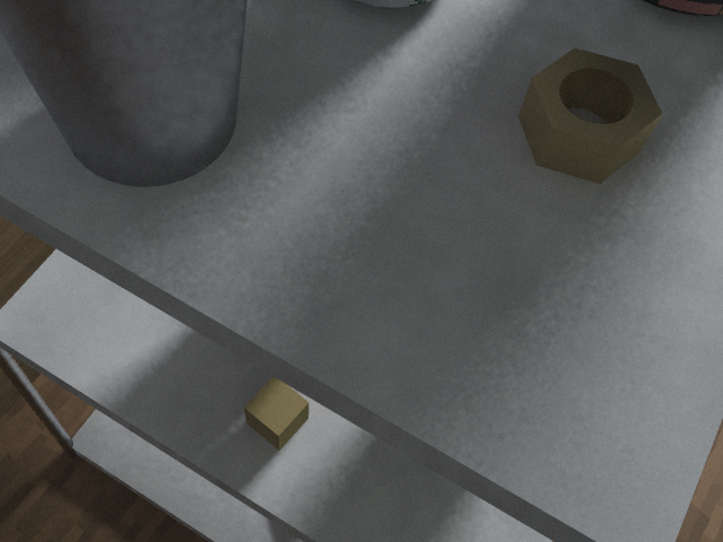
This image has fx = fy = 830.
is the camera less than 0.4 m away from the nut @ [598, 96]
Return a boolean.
True
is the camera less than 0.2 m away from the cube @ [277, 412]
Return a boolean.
False
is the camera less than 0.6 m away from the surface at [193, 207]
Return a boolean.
True
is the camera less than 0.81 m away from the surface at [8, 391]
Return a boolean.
False
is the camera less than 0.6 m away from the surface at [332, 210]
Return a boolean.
True
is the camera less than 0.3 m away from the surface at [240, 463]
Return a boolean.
False
